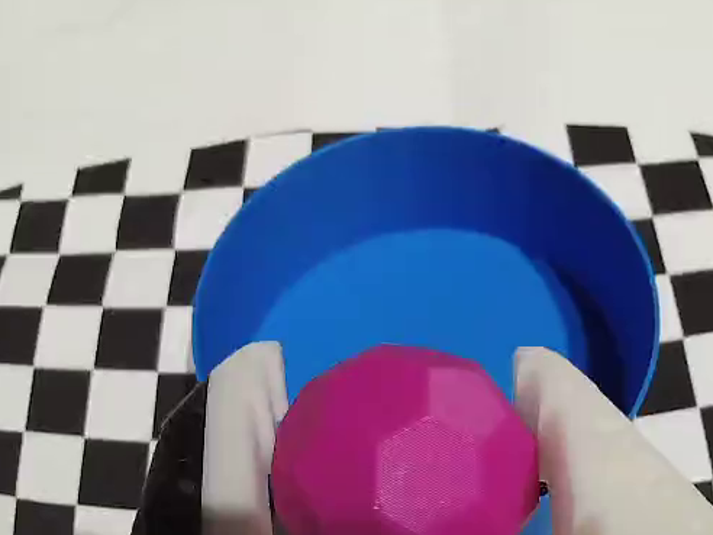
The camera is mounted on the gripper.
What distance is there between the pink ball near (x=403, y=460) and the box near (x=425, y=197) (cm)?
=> 13.5 cm
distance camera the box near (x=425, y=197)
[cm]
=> 21.5 cm
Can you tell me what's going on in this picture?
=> A gripper is holding a many-sided pink object in front of an open blue container, which sits on a checkerboard-patterned surface with a plain white area behind it.
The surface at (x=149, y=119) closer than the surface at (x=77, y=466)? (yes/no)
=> no
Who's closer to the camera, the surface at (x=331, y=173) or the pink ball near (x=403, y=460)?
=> the pink ball near (x=403, y=460)
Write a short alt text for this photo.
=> A gripper with pale fingers holds a faceted magenta object by a round blue container on a black and white checkered surface.
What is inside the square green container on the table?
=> The container is round and blue, not square and green, and no objects can be seen lying in the visible part of it.
